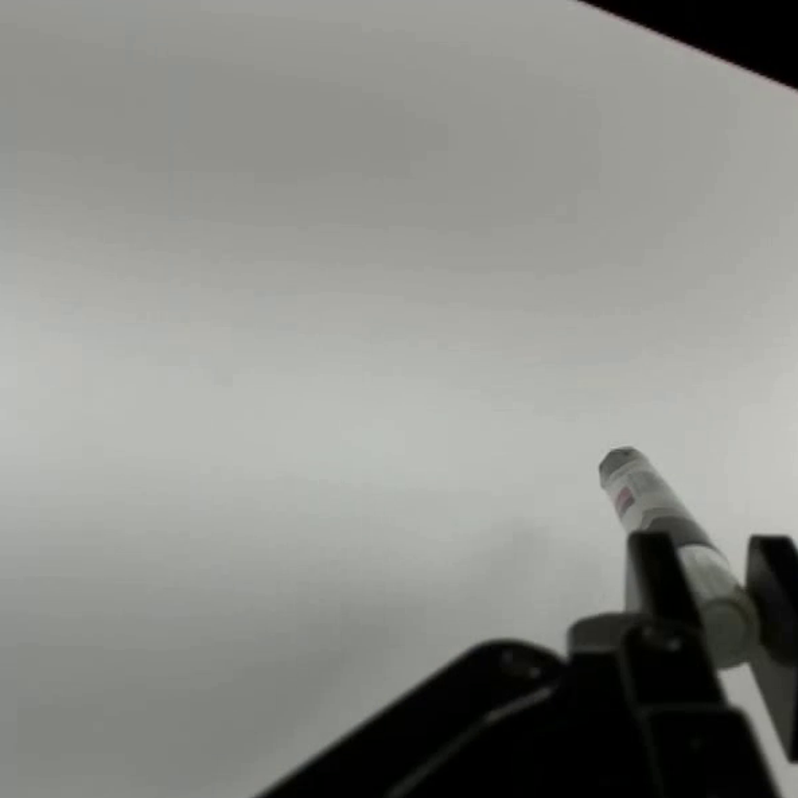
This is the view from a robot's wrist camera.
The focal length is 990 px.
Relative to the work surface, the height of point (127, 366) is 0 mm.
